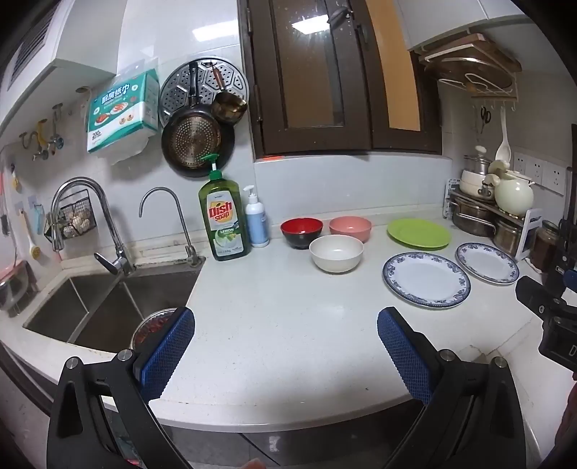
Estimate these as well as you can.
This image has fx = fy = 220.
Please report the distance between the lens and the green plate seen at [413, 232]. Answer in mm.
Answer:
640 mm.
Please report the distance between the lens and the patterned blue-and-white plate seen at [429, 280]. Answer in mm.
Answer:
418 mm.
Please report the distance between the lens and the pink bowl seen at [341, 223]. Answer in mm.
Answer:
669 mm.
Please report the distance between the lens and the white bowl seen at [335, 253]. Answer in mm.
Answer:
556 mm.
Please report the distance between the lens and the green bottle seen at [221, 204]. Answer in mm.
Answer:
539 mm.
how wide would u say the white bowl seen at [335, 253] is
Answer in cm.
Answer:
12.4 cm.
